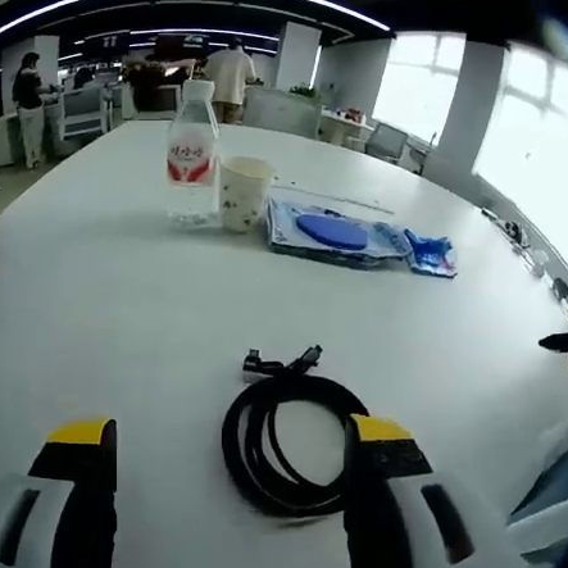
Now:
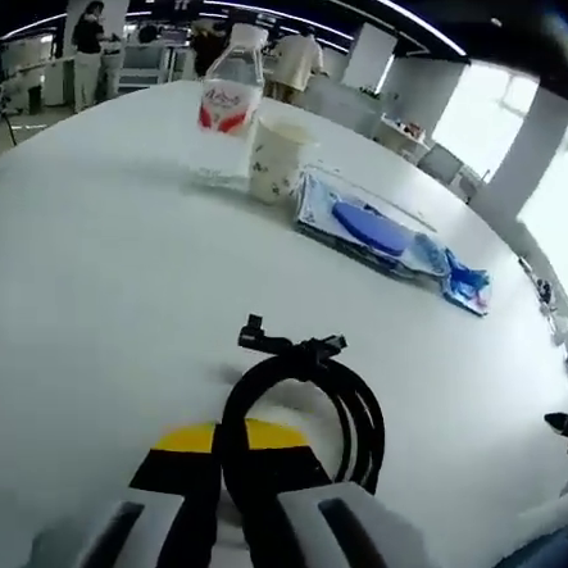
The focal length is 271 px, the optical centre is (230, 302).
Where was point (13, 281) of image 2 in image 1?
[43, 350]
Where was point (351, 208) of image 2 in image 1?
[314, 218]
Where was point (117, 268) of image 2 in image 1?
[135, 320]
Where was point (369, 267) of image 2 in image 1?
[340, 265]
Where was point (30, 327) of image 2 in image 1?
[74, 386]
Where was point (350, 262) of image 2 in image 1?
[322, 266]
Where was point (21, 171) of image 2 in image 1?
[9, 245]
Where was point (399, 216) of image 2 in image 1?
[357, 210]
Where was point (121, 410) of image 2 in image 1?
[176, 433]
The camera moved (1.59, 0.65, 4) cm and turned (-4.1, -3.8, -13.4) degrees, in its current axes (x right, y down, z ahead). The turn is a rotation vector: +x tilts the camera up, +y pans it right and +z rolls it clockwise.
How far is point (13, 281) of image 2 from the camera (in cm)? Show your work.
In image 1: (43, 350)
Lens distortion: too large to triangulate
Estimated depth ~ 15.1 cm
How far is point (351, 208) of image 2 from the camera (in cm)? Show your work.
In image 1: (314, 218)
Lens distortion: too large to triangulate
Estimated depth ~ 29.6 cm
